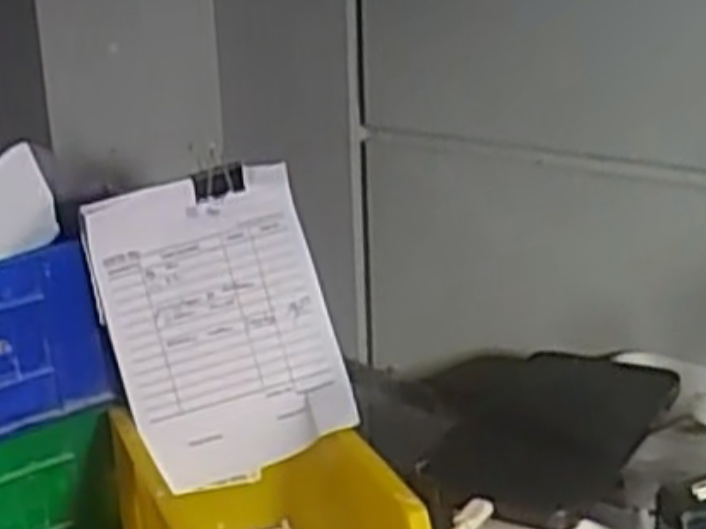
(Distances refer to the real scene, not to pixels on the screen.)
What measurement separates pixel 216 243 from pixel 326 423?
0.326 feet

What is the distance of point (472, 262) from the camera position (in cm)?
77.0

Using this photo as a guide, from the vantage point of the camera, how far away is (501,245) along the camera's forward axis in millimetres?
756

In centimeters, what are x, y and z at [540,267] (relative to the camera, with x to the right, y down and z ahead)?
(10.9, 0.3, 74.0)

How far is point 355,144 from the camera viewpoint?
804mm

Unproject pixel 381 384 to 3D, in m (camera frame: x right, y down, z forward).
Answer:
(0.017, 0.081, 0.810)

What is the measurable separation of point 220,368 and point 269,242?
6.5cm

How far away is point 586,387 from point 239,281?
0.213m

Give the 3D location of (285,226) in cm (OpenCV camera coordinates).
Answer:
(-3.3, -1.8, 57.2)

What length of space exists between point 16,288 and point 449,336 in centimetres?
34.0

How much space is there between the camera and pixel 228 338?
0.567m

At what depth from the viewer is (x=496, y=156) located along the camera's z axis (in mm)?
746

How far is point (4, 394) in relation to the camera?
533 mm

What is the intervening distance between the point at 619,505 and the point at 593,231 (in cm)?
17.9

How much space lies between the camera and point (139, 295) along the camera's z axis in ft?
1.802

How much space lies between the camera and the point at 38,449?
1.815 ft

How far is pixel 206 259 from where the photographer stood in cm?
56.4
